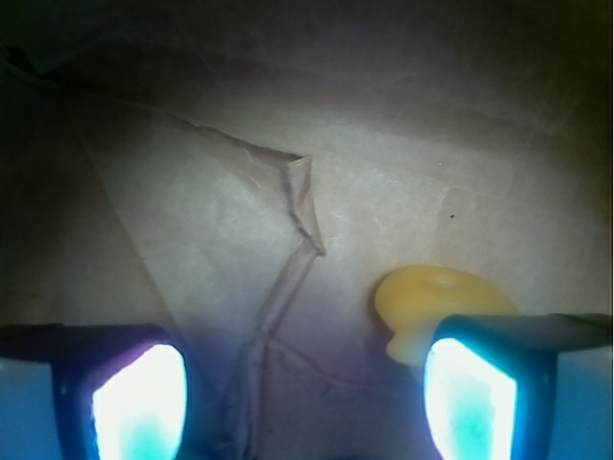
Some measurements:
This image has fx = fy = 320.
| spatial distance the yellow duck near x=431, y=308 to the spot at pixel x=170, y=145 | 0.090m |
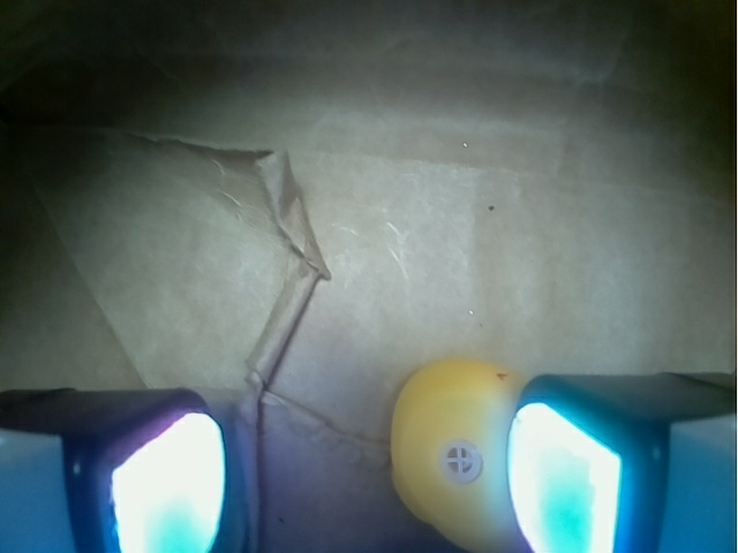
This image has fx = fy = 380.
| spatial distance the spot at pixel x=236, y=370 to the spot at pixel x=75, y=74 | 0.084m |
